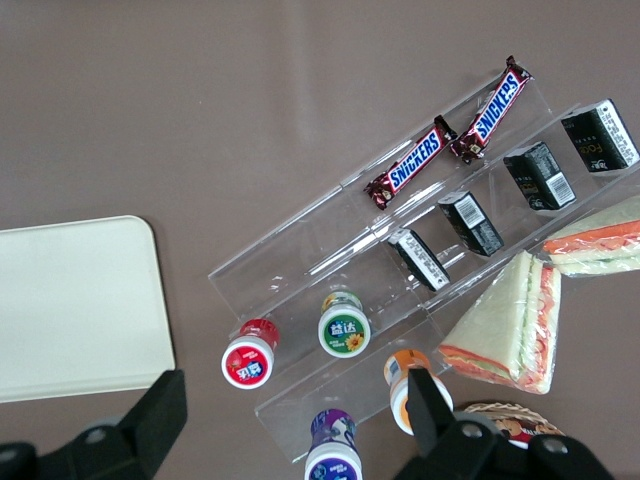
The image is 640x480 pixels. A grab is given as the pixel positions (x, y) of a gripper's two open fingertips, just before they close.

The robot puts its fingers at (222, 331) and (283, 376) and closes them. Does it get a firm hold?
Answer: Yes

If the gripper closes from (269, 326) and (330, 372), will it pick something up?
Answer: No

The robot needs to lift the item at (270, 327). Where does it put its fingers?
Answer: [[223, 337], [281, 369]]

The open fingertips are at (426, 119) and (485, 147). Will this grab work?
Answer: No

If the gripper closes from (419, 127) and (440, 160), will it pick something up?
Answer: Yes

